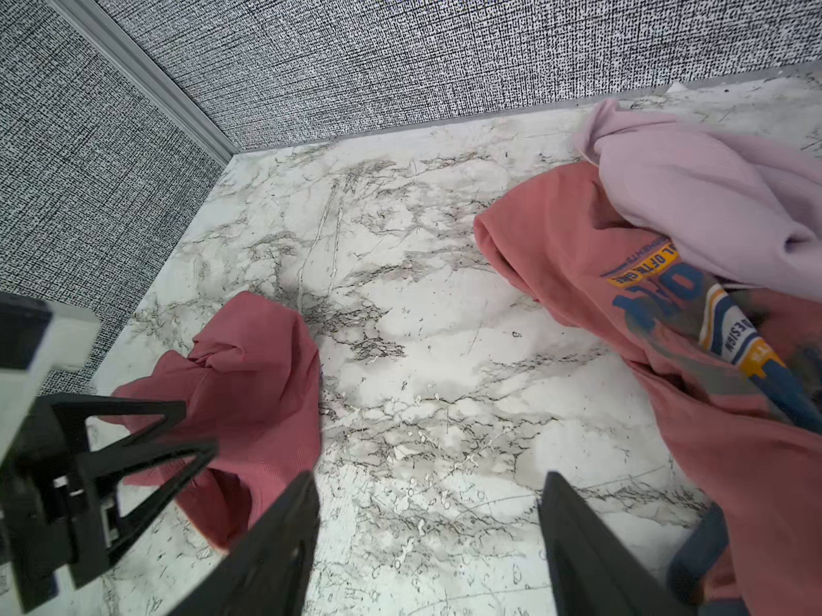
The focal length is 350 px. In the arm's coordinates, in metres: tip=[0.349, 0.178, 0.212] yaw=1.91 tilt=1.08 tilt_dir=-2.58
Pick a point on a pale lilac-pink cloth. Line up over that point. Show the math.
Pale lilac-pink cloth: pixel (726, 203)
Spot straight below the gripper: (532, 517)
Error right in the image: about 0.133 m
Error up in the image: about 0.119 m
Image right, in the arm's axes = (cos(yaw), sin(yaw)) = (cos(1.91), sin(1.91)) = (-0.333, 0.943)
Image up, in the arm's axes = (-sin(yaw), cos(yaw)) = (-0.943, -0.333)
Move = error right * image right + error up * image up = 0.133 * (-0.333, 0.943) + 0.119 * (-0.943, -0.333) = (-0.157, 0.086) m
Goal = tip + move = (0.349, 0.178) + (-0.157, 0.086) = (0.192, 0.264) m
Length of the move = sqrt((-0.157)^2 + 0.086^2) = 0.179 m
Already lined up (within 0.02 m)? 0.179 >= 0.02, so no
